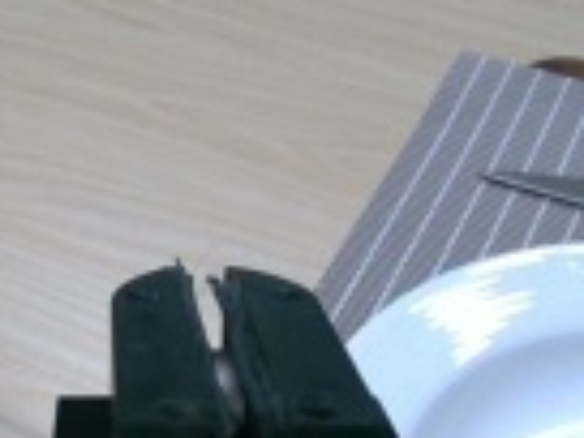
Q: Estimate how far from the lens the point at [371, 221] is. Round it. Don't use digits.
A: Fifteen inches
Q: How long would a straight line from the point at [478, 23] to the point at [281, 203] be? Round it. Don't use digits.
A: Six inches
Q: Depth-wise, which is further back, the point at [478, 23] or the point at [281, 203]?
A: The point at [478, 23]
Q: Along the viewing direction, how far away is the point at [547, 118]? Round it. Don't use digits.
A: Seventeen inches
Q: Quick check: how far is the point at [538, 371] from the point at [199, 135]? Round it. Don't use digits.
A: Eight inches
